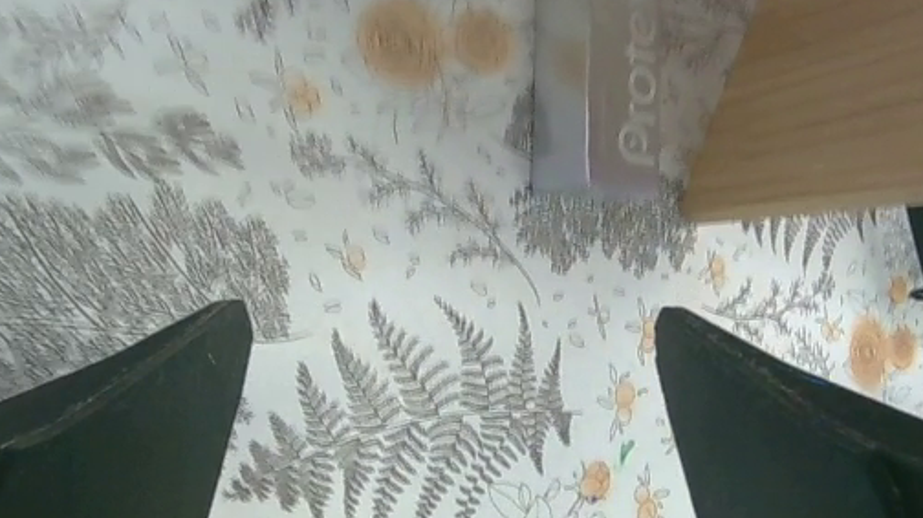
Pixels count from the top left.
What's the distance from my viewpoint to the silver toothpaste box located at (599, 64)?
It's roughly 0.308 m from the lens.
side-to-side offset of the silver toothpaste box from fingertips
It's 0.062 m to the right.
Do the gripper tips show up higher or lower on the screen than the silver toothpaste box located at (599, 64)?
In the image, the gripper tips appear lower than the silver toothpaste box located at (599, 64).
